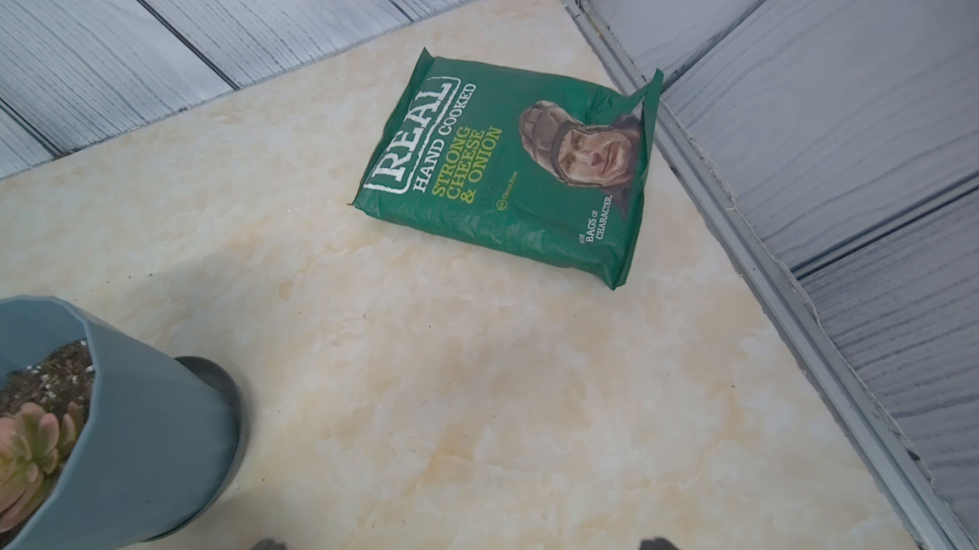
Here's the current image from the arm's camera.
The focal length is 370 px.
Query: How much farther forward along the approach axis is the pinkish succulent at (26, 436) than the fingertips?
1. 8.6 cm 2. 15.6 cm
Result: 1.
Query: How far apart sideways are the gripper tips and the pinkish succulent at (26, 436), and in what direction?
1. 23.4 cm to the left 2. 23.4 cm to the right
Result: 1.
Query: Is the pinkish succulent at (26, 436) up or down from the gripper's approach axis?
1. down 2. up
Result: 1.
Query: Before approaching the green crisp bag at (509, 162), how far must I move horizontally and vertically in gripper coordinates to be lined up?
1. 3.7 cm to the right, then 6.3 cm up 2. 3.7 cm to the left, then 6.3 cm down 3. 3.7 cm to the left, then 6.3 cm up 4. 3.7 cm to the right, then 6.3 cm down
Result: 1.
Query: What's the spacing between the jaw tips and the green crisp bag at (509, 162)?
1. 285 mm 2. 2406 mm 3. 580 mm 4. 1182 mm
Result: 1.
